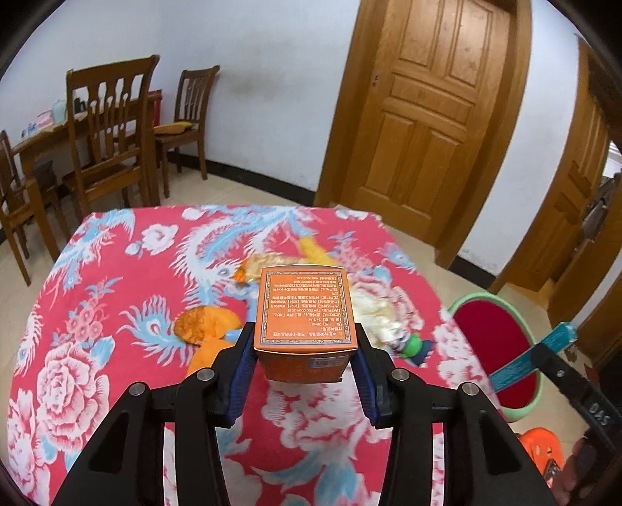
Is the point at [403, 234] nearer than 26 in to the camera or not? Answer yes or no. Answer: no
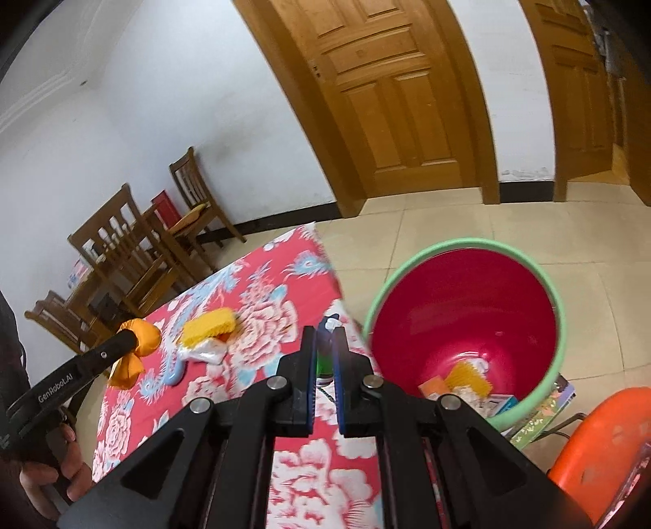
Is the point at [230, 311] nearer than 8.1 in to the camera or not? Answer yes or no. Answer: no
